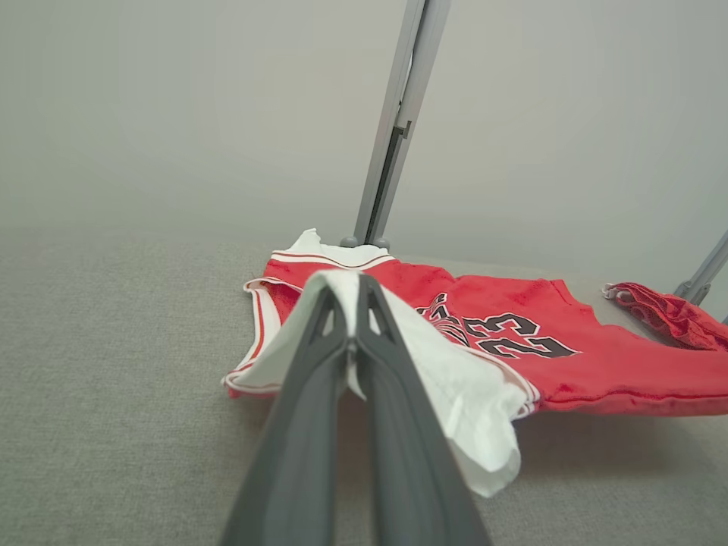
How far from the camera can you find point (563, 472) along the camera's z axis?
0.285 metres

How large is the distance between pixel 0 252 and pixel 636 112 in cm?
112.6

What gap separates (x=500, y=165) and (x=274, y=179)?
48.8 centimetres

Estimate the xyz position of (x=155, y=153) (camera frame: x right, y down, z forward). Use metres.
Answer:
(-0.377, -0.218, 0.658)

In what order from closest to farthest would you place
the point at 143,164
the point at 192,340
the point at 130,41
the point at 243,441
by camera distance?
the point at 243,441 → the point at 192,340 → the point at 130,41 → the point at 143,164

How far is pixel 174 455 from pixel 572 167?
92.7 centimetres

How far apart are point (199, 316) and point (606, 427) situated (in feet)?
1.244

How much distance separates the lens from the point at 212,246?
0.461m

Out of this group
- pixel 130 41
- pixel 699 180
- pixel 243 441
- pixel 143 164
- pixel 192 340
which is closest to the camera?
pixel 243 441

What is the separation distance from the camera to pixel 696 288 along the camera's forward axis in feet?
3.661

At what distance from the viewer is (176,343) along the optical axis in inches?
12.25

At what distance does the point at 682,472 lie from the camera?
1.011 feet

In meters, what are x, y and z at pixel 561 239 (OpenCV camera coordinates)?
(0.509, -0.089, 0.950)

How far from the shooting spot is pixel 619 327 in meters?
0.442

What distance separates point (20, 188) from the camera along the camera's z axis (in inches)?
25.18

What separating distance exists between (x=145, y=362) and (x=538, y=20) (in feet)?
2.708

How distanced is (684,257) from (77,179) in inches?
59.61

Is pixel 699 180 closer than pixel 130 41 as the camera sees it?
No

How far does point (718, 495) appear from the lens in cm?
29.8

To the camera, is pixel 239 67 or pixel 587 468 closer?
pixel 587 468

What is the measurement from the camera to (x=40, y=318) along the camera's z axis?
309 millimetres

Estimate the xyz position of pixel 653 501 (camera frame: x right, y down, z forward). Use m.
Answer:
(0.222, 0.176, 0.281)

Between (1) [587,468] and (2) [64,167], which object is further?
(2) [64,167]
